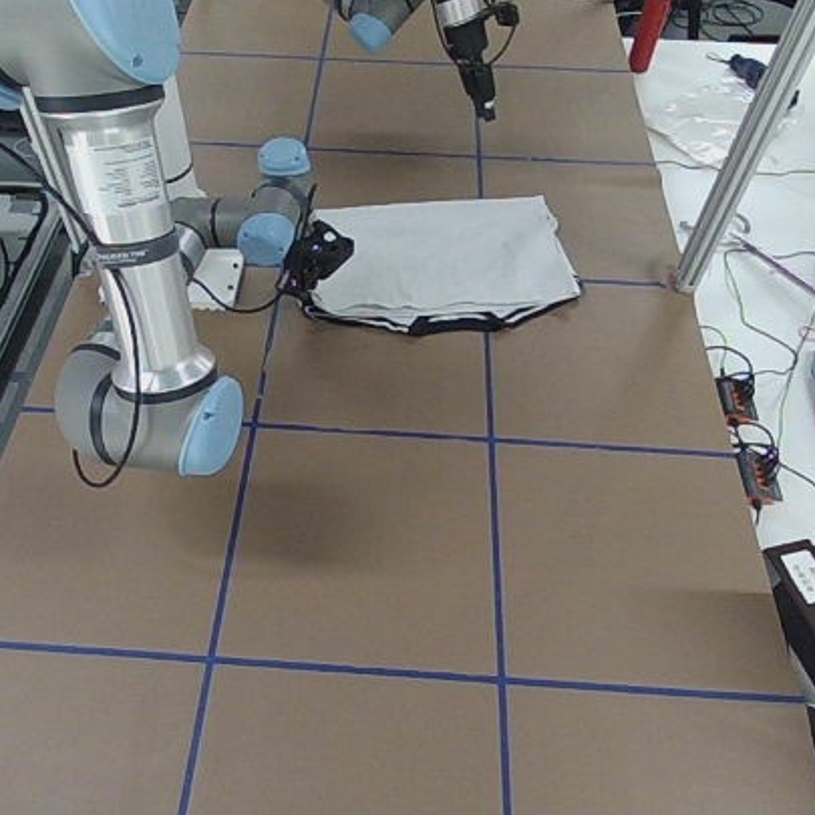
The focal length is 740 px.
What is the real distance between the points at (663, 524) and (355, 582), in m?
0.49
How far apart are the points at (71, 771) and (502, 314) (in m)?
1.03
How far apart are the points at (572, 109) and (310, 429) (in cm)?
115.1
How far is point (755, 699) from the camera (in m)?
0.99
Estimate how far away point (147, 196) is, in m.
0.71
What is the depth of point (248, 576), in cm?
109.3
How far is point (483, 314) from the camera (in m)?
1.40
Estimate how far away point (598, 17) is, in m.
2.08
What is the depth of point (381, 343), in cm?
136.5
